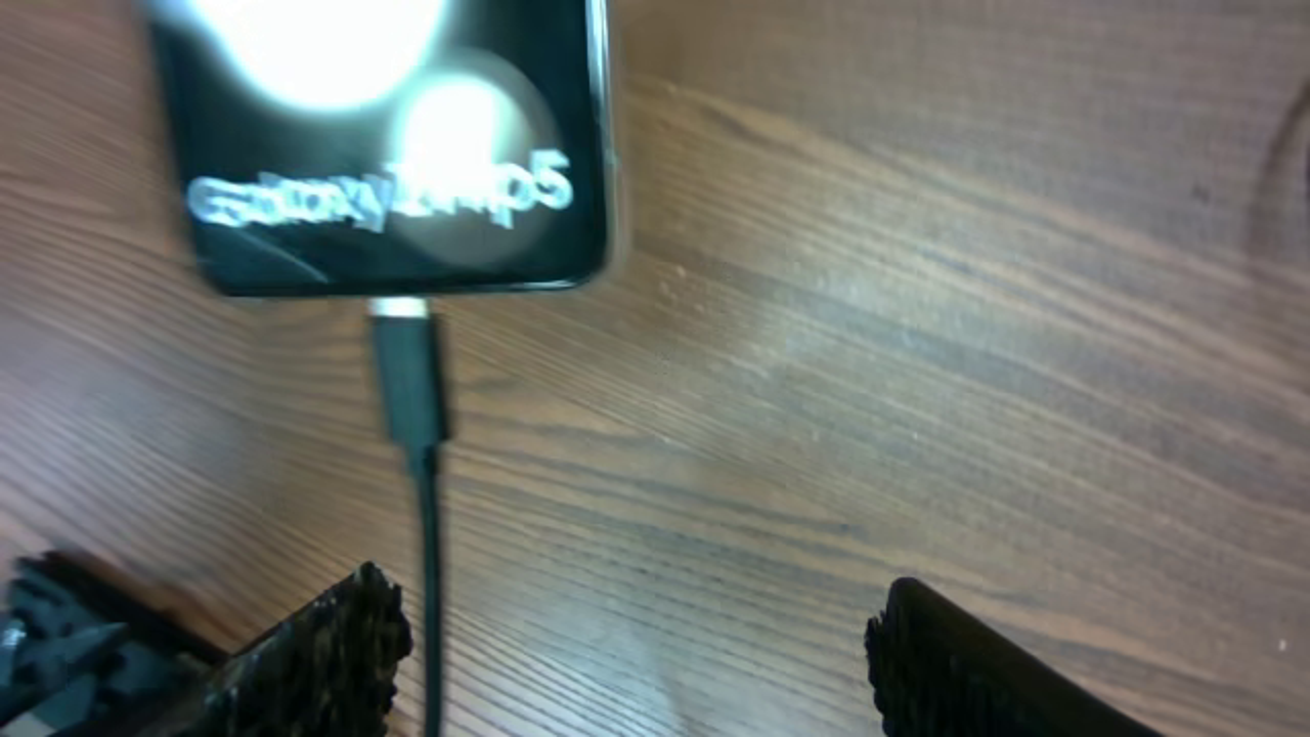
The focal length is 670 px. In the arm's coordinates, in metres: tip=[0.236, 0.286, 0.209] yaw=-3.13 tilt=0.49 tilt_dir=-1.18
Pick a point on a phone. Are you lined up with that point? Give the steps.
Phone: pixel (394, 123)
Where the gripper would land: (742, 453)
Gap right in the image ≈ -0.031 m
Gap up in the image ≈ 0.066 m
Image right, in the arm's axes = (cos(yaw), sin(yaw)) = (cos(-3.13), sin(-3.13)) = (-1.000, -0.012)
Image up, in the arm's axes = (-sin(yaw), cos(yaw)) = (0.012, -1.000)
Move = gap right * image right + gap up * image up = -0.031 * (-1.000, -0.012) + 0.066 * (0.012, -1.000) = (0.032, -0.066) m
Target = tip + move = (0.236, 0.286) + (0.032, -0.066) = (0.268, 0.220) m
Length of the move = sqrt(0.032^2 + (-0.066)^2) = 0.073 m
Lined up (within 0.02 m)? 0.073 >= 0.02, so no
